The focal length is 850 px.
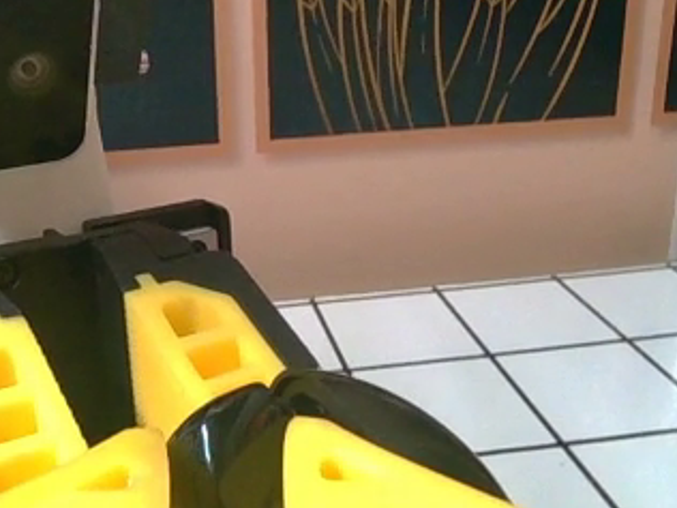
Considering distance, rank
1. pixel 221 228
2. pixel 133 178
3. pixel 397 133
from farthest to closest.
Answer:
pixel 397 133 > pixel 133 178 > pixel 221 228

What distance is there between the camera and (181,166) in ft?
2.27

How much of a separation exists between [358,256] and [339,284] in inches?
1.18

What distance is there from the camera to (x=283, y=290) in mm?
751

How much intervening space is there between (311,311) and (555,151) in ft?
0.90

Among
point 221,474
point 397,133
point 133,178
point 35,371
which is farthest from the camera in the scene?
point 397,133

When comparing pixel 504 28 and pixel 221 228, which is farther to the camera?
pixel 504 28

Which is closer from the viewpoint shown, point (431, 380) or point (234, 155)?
point (431, 380)

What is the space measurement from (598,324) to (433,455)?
1.899 feet

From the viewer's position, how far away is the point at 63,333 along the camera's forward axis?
175mm

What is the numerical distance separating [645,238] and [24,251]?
0.75 m

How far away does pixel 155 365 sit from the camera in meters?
0.15

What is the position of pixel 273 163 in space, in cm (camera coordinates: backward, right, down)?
(-71.3, -5.6, -7.6)

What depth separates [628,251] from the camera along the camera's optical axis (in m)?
0.83

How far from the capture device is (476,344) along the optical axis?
0.63 m

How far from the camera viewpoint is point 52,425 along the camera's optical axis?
0.13 meters

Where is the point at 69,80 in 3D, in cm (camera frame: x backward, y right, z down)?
(-14.9, -5.0, -3.2)

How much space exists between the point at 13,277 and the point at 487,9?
0.61 meters

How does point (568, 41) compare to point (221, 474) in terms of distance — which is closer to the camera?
point (221, 474)

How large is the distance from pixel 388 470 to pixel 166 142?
24.70 inches

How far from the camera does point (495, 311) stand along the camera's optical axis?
26.42 inches

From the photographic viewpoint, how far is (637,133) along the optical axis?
0.79m

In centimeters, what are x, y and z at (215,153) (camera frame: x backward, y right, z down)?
(-69.7, -10.3, -8.4)
